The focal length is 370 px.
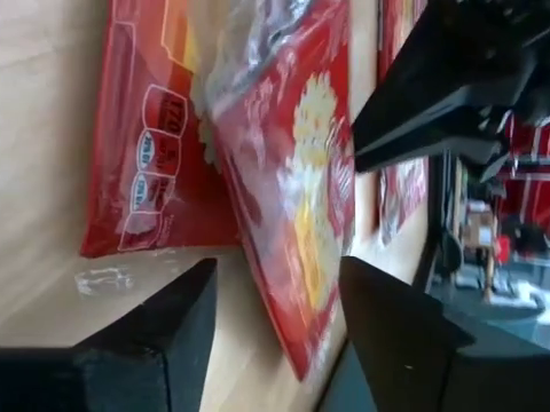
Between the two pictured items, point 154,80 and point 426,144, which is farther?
point 426,144

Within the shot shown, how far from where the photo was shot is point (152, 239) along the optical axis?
9.4 cm

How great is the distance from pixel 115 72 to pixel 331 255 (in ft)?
0.376

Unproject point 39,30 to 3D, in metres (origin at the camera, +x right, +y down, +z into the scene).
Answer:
(-0.047, -0.035, 0.070)

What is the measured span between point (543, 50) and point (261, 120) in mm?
137

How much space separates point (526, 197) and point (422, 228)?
155.43 inches

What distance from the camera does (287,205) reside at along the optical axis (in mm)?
125

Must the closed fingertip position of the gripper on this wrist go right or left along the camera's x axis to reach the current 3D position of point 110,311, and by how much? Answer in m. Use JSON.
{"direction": "left", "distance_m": 0.043}

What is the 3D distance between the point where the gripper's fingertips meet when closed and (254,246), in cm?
1.1

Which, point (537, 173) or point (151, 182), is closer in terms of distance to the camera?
point (151, 182)

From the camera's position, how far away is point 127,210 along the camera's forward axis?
0.278 feet

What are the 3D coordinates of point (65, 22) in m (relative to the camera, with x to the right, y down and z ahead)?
(-0.044, -0.039, 0.074)

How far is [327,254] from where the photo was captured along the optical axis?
0.157 meters

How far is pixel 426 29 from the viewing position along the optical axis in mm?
178

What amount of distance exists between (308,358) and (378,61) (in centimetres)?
20.8

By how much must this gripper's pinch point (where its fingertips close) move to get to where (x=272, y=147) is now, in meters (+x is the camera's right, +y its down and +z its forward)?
(-0.001, -0.037, 0.003)

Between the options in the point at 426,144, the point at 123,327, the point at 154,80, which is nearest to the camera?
the point at 123,327

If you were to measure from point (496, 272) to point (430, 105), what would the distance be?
3.698 meters

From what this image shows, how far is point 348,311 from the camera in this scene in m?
0.100

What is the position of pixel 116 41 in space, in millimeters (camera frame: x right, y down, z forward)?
(-33, -34, 74)

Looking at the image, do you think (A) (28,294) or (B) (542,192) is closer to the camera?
(A) (28,294)

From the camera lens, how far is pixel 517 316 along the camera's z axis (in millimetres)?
258

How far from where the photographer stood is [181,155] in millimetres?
94

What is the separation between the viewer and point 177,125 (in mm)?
91

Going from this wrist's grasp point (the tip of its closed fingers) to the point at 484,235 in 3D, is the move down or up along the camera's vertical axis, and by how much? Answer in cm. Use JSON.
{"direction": "down", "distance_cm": 22.8}

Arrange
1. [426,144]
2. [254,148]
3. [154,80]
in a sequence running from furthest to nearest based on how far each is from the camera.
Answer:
[426,144], [254,148], [154,80]

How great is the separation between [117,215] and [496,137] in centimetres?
20.3
